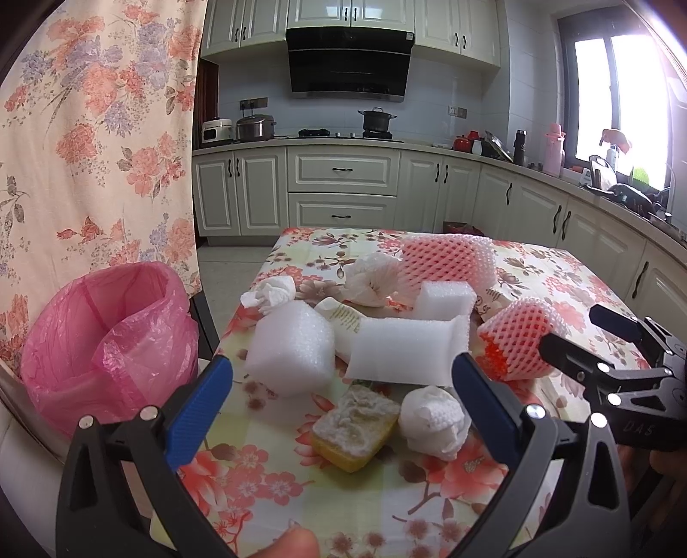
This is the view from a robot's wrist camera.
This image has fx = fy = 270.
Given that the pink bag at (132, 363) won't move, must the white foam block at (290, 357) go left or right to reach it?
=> left
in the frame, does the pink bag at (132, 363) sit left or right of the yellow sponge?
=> left
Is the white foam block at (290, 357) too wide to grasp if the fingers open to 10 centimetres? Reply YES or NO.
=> NO
